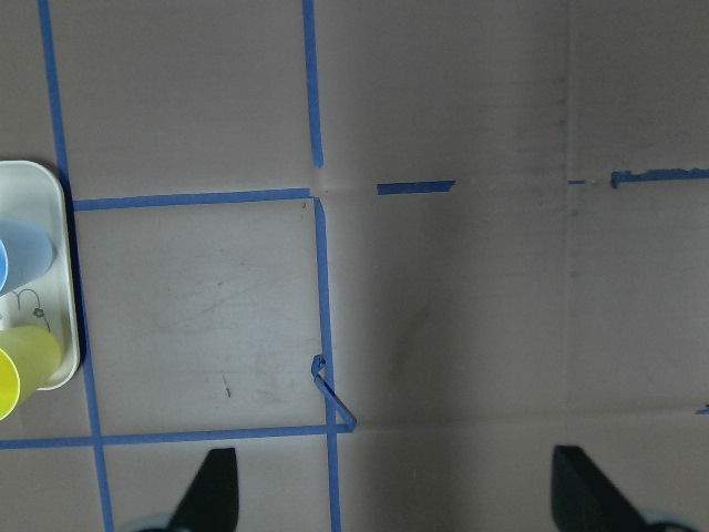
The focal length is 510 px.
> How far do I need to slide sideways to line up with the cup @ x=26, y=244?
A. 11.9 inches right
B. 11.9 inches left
B
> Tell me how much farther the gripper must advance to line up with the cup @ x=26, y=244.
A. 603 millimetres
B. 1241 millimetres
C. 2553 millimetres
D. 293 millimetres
D
